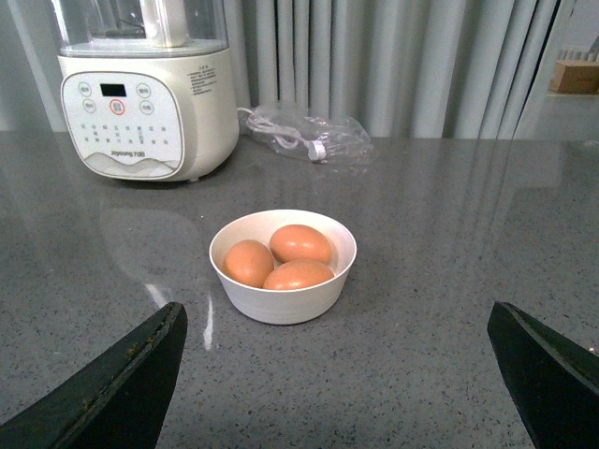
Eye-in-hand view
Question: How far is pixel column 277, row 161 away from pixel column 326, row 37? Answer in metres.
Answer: 0.235 m

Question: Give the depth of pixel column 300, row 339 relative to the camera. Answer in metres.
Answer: 0.279 m

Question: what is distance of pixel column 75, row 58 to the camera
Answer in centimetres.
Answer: 42.6 cm

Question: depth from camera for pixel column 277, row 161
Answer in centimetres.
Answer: 59.5 cm

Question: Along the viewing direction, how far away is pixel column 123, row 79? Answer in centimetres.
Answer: 42.1 cm

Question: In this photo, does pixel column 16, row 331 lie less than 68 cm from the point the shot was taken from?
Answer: Yes

